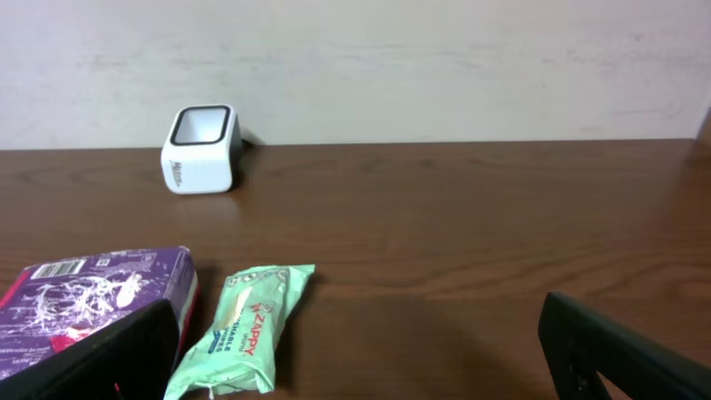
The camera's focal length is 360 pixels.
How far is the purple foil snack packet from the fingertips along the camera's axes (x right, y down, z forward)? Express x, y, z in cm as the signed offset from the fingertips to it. [-19.6, 3.2, 15.4]
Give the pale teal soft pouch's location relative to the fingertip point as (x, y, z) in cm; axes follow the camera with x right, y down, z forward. [-7.9, 7.0, 12.9]
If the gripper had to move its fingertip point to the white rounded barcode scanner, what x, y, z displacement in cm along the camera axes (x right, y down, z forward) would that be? [-18.9, -10.6, 36.3]
